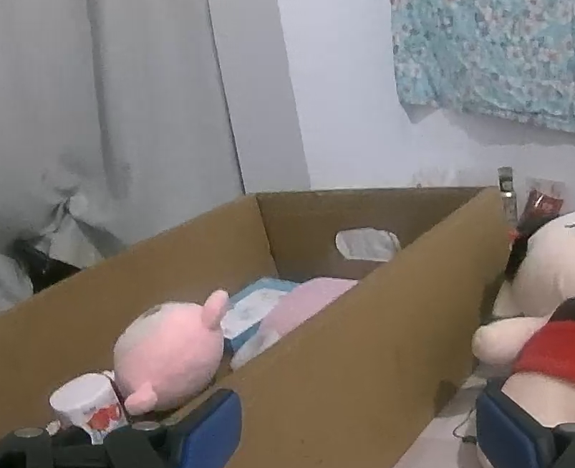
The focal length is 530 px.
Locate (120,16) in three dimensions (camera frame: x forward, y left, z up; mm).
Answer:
(1572, 544, 698)

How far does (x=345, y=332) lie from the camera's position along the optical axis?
24.8cm

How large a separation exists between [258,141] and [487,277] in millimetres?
1500

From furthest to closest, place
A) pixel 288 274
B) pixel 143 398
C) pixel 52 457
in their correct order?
1. pixel 288 274
2. pixel 143 398
3. pixel 52 457

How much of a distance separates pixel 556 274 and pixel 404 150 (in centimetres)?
176.3

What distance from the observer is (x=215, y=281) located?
20.56 inches

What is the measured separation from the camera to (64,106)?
153.2 centimetres

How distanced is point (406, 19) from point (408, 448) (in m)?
1.81

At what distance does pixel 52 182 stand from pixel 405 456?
1518mm

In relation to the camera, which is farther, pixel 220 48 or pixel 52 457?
pixel 220 48

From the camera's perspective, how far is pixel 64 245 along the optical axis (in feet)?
5.30

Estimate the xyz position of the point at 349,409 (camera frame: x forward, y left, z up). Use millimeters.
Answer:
(253, -29, -86)

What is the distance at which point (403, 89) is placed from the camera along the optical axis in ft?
6.39

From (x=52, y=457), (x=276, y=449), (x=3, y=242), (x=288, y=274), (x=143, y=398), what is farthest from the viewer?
(x=3, y=242)

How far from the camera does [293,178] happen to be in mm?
1743

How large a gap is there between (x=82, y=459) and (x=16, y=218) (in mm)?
1617

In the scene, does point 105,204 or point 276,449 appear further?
point 105,204

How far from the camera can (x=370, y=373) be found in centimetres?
26.4

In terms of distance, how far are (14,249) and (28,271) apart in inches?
3.64

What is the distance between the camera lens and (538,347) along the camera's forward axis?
0.26m

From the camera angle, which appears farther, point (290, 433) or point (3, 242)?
point (3, 242)

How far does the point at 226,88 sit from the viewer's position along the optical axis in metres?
1.81

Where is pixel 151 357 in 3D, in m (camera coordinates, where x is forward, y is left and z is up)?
(0.320, 0.085, -0.074)
